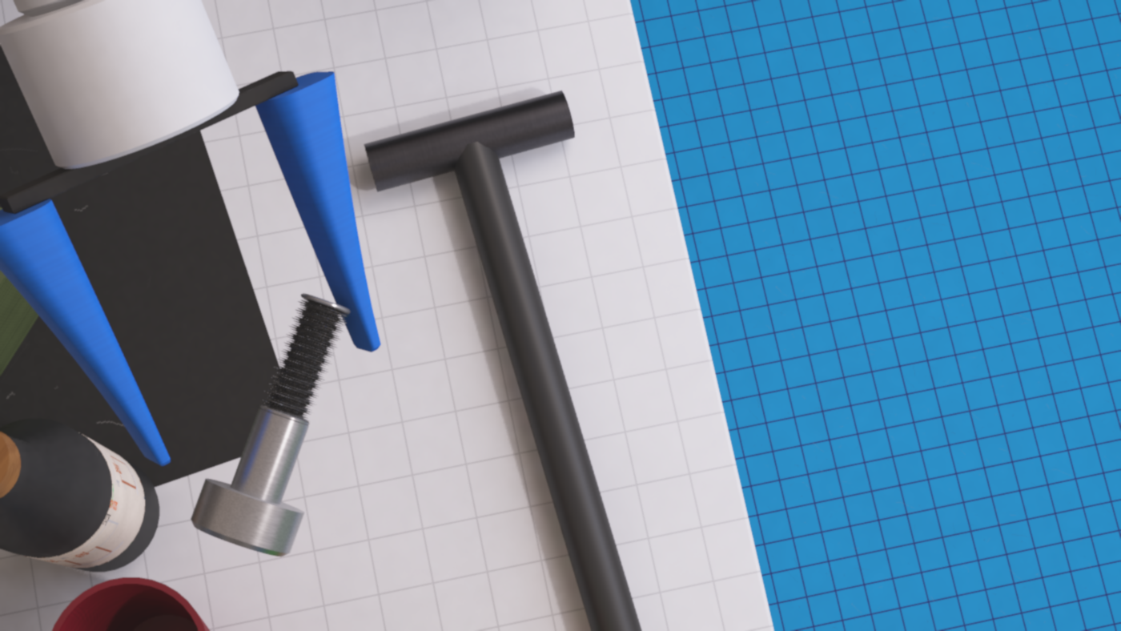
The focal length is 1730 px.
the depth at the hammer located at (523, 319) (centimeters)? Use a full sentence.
The hammer located at (523, 319) is at a depth of 89.6 centimeters.
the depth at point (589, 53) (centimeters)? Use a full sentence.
Point (589, 53) is at a depth of 95.4 centimeters.
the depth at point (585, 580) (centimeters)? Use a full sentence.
Point (585, 580) is at a depth of 87.4 centimeters.
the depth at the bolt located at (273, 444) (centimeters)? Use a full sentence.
The bolt located at (273, 444) is at a depth of 62.2 centimeters.
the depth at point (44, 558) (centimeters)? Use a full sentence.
Point (44, 558) is at a depth of 77.7 centimeters.
